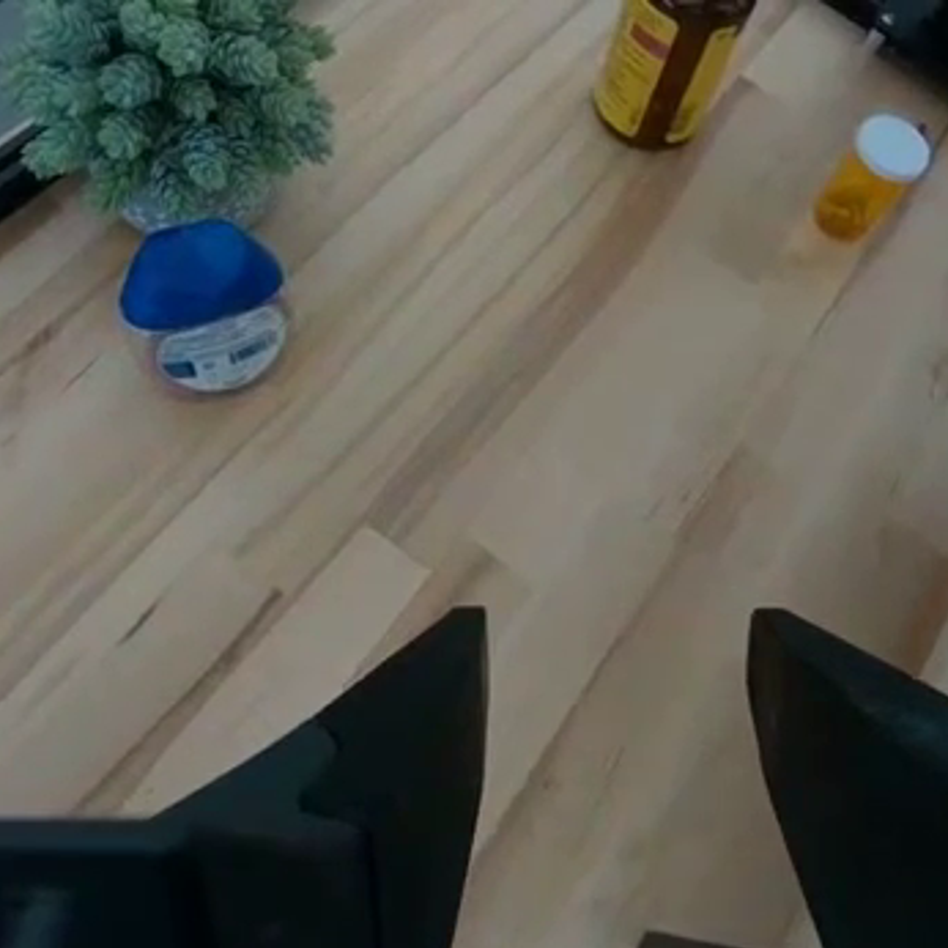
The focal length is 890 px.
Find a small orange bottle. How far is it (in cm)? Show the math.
Location: (883, 163)
Endpoints: (841, 162), (900, 197)
Span in the image = √((900 − 841)² + (197 − 162)²) = 69 px
Physical span ≈ 4.1 cm
Distance = focal length × physical span / span in the image = 890 × 4.1 / 69 = 52.9 cm
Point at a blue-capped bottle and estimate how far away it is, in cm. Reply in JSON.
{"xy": [201, 297], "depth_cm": 37.9}
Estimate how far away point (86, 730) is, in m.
0.38
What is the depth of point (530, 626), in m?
0.44
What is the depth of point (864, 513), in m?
0.51
